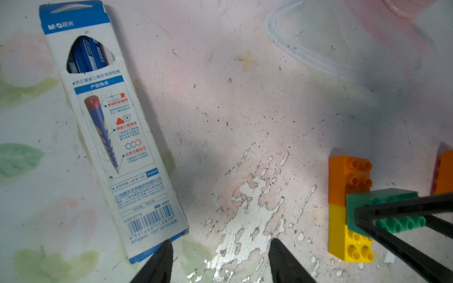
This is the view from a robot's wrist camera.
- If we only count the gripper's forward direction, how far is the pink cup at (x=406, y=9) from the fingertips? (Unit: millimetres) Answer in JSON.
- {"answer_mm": 210}
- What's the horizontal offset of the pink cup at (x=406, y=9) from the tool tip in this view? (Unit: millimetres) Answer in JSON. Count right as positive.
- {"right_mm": 249}
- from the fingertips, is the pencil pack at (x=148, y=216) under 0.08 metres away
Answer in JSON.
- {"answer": true}
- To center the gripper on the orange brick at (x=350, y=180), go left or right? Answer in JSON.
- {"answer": "right"}
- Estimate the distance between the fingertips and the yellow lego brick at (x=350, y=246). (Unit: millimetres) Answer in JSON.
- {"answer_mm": 140}
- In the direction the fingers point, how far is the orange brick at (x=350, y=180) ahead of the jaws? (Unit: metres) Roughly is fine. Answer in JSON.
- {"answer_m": 0.06}
